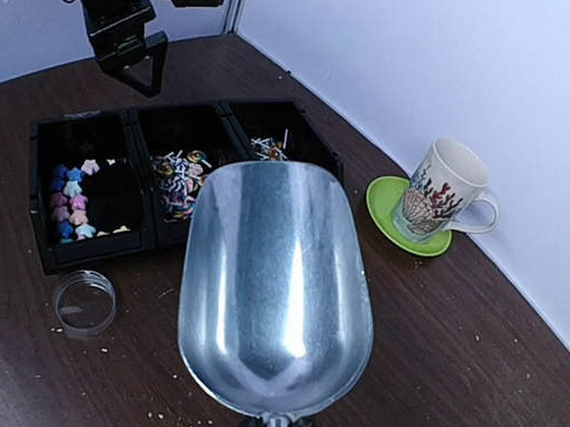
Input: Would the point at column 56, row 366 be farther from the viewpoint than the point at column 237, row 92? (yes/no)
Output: no
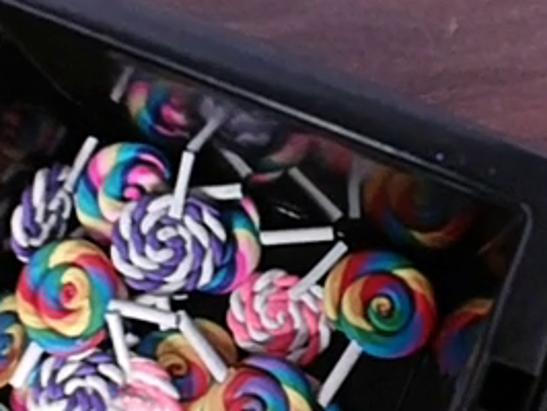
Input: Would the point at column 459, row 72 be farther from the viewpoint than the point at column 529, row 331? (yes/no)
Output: yes
